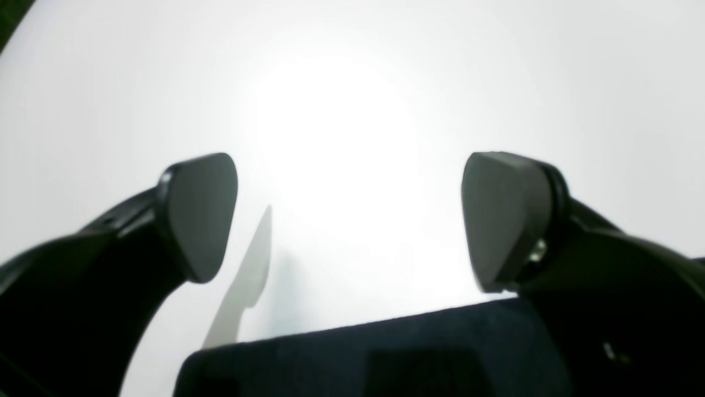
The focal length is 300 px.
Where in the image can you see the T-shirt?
(374, 353)

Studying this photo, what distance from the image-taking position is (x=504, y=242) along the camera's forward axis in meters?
0.071
